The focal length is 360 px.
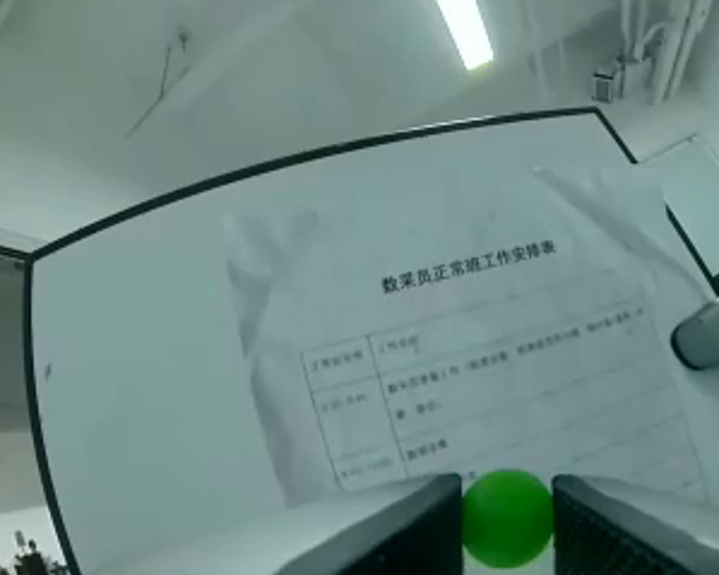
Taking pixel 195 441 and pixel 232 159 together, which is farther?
pixel 232 159

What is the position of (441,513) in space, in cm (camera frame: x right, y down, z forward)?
(1.9, 6.4, 9.2)

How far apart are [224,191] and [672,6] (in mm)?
3026

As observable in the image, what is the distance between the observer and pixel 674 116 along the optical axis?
2.26 metres

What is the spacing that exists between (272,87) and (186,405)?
2.56m

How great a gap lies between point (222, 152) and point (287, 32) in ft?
3.47

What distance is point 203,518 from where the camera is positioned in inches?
16.28

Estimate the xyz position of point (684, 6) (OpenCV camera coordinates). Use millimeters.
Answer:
(1932, -2006, 1403)

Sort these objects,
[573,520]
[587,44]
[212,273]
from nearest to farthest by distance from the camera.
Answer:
[573,520]
[212,273]
[587,44]

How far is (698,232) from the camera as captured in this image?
2.04 metres

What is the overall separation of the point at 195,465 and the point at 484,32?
2121 millimetres

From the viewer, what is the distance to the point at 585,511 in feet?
0.23

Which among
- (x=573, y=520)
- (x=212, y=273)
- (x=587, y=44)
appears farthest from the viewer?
(x=587, y=44)

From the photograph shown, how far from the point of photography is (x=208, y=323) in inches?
19.84

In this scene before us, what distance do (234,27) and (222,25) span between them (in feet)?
0.24

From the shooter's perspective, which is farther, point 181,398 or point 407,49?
point 407,49

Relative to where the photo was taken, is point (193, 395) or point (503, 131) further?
point (503, 131)

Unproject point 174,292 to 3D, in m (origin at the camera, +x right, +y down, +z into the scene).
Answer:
(-0.257, 0.006, 0.524)

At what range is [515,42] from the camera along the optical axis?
238.9 centimetres

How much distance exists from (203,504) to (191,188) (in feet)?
1.43

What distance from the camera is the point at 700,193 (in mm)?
2062

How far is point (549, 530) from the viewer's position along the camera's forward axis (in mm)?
89

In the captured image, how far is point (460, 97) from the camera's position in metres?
2.93
